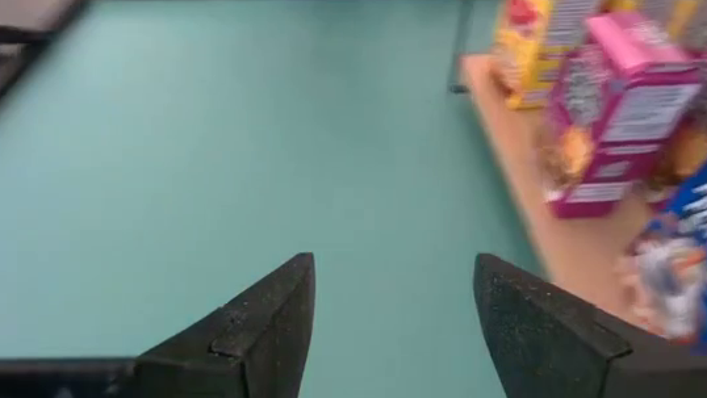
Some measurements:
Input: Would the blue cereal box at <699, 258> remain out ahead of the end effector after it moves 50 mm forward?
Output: yes
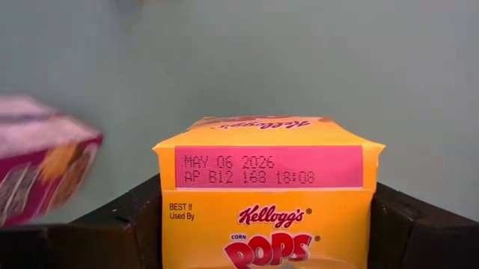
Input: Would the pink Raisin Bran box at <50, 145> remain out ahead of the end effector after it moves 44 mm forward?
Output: yes
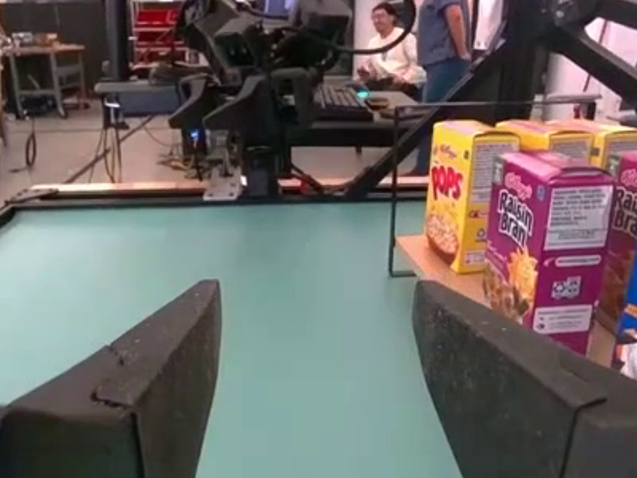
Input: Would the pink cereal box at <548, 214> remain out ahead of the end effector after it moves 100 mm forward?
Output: yes
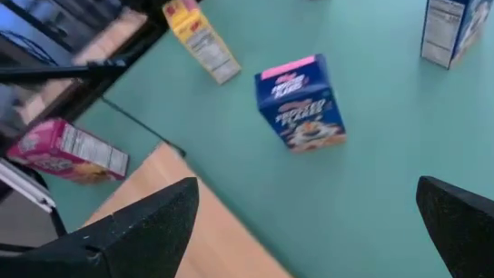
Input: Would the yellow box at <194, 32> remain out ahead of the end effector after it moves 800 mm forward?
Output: no
